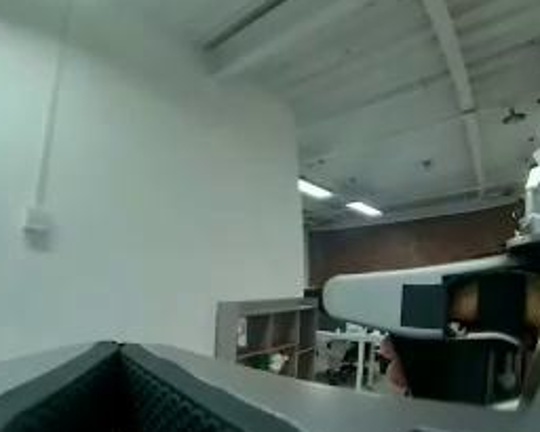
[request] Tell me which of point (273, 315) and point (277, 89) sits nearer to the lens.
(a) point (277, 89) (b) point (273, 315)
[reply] b
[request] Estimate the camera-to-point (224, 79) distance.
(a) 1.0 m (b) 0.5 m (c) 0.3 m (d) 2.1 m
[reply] d
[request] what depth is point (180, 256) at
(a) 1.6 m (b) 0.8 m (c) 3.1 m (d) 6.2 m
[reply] a
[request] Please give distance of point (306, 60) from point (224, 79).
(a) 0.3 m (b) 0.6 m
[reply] b
